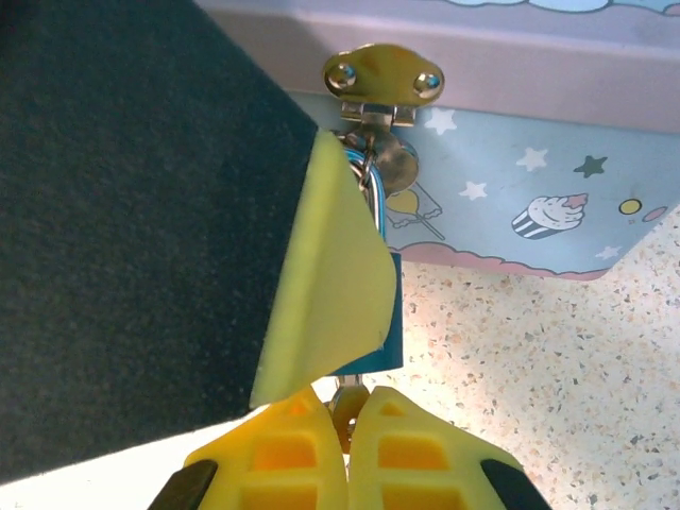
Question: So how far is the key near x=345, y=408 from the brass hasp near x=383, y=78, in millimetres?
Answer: 67 mm

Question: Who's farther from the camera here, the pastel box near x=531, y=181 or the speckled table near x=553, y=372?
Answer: the speckled table

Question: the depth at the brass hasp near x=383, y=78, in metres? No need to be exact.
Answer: 0.08 m

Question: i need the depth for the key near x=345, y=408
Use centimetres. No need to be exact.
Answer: 8 cm

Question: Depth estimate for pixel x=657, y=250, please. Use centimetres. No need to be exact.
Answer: 19 cm

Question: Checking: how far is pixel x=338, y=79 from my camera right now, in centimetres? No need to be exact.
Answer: 9 cm

